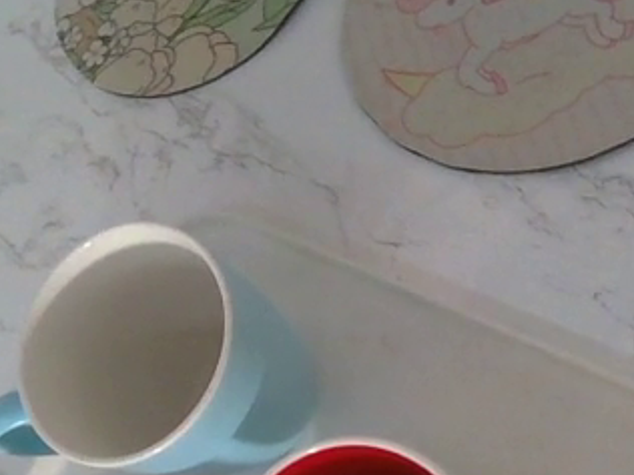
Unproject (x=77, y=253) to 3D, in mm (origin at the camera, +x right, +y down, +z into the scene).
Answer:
(-83, 6, 271)

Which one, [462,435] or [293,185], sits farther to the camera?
[293,185]

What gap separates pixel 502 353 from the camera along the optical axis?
1.011ft

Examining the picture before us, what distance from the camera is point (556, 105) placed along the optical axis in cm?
34.3

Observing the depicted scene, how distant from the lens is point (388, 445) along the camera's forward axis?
23.0 centimetres

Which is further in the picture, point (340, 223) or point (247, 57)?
point (247, 57)

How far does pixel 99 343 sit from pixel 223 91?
180 mm

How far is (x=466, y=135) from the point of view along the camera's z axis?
1.159 ft

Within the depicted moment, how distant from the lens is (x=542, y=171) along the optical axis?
1.100 ft

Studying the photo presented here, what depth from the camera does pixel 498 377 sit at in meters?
0.305

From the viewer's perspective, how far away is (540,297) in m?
0.315

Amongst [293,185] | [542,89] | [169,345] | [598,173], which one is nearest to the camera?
[169,345]

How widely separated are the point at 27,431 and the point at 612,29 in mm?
285

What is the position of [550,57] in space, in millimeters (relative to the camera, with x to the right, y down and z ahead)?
(99, -76, 353)

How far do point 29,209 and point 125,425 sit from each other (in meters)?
0.209

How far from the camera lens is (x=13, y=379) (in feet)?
1.299

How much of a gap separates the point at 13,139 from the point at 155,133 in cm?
10.1

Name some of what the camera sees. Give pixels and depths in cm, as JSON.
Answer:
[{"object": "tray", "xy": [594, 425], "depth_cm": 28.6}]
